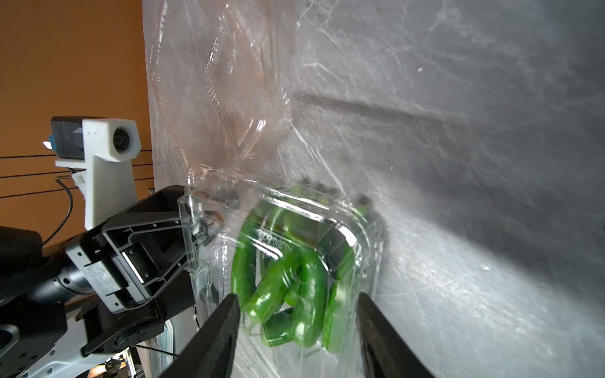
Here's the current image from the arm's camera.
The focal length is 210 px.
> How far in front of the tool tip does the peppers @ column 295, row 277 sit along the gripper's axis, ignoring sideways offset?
Something like 3.9 centimeters.
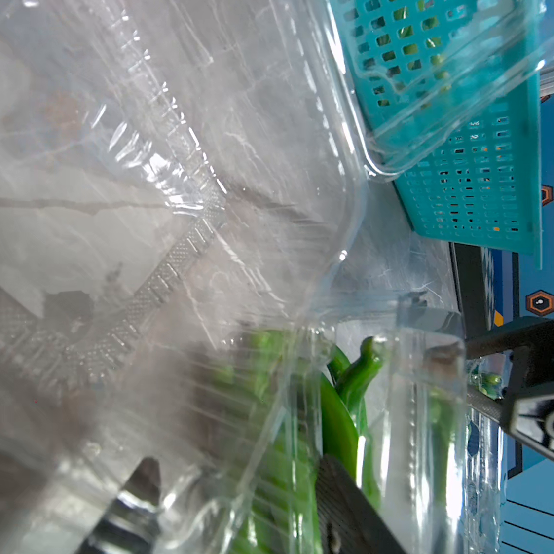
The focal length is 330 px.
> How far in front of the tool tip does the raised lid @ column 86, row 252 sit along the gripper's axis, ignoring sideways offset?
Something like 3.5 centimeters.
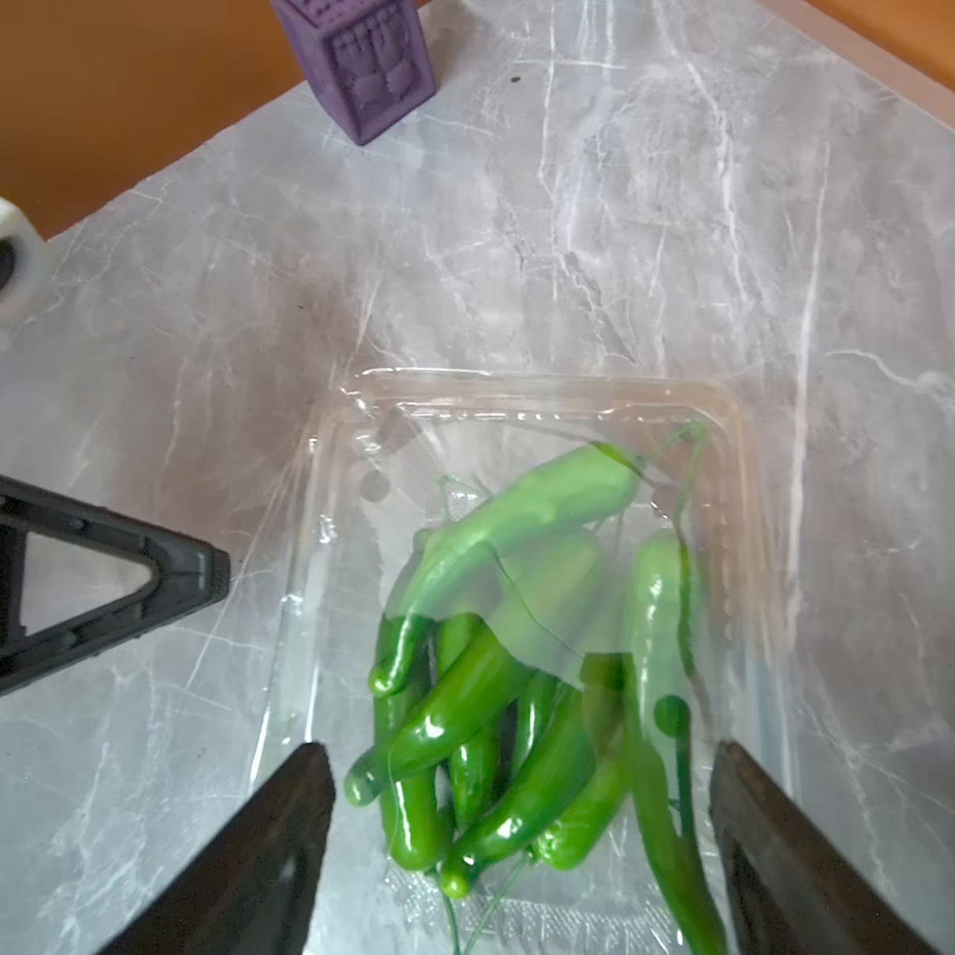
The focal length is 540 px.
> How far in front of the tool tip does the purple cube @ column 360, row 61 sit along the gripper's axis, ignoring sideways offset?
Something like 27.3 centimeters.
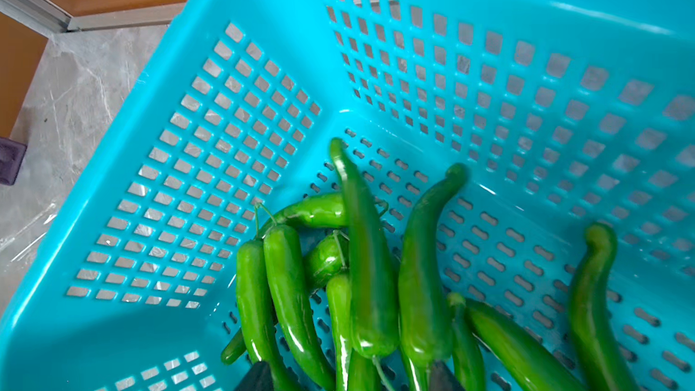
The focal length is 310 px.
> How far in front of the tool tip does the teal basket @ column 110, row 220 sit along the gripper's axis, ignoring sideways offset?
Something like 8.4 centimeters.
